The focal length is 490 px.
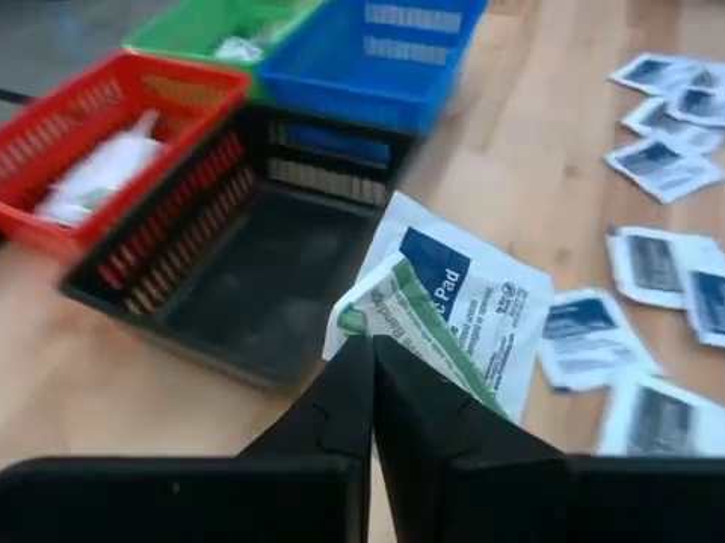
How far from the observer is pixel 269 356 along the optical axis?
22.8cm

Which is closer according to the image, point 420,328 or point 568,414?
point 420,328

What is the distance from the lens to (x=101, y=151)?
1.004ft

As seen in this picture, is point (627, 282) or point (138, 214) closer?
point (138, 214)

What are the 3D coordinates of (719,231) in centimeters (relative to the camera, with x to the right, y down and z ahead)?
(19.3, -2.2, 27.7)

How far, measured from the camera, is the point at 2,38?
7.998ft

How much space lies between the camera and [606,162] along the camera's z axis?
1.046ft

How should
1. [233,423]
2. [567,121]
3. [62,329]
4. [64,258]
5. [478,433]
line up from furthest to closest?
1. [567,121]
2. [64,258]
3. [62,329]
4. [233,423]
5. [478,433]

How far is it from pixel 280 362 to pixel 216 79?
0.610ft

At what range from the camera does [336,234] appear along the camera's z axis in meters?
0.279

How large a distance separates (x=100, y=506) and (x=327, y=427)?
0.034 m

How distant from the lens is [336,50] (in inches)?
14.94

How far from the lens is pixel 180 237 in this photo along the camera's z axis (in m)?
0.250

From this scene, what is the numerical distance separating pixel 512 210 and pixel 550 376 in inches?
4.27

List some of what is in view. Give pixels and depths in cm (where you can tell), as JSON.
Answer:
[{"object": "green strip", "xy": [423, 335], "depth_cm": 11.7}, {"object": "square white packet", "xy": [468, 308]}, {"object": "black bin", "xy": [233, 279], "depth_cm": 25.8}]

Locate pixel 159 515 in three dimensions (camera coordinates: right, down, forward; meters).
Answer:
(-0.015, 0.018, 0.035)

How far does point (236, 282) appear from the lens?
257mm

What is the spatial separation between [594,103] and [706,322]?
193 mm
